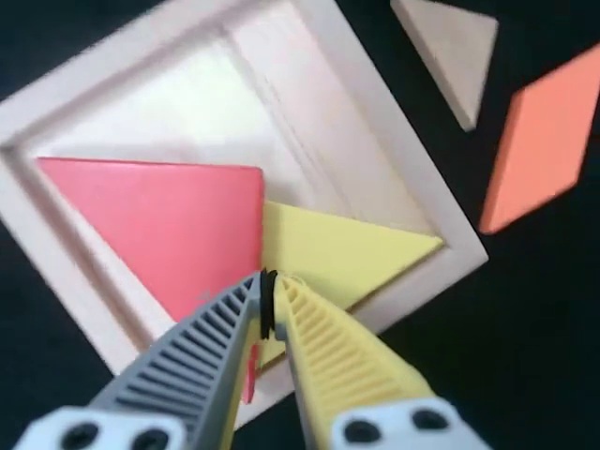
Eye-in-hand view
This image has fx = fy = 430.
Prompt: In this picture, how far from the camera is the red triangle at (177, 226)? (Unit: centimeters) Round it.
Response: 13 cm, roughly.

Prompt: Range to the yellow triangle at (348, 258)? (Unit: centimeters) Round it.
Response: I'd say 14 cm.

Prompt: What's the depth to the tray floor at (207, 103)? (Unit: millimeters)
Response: Close to 141 mm.

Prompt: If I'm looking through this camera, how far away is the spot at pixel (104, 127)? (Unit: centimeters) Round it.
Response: Maybe 14 cm.

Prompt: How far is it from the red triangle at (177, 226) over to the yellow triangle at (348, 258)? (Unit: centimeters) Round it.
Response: That's roughly 6 cm.

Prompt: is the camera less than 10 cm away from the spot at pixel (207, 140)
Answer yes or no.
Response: no

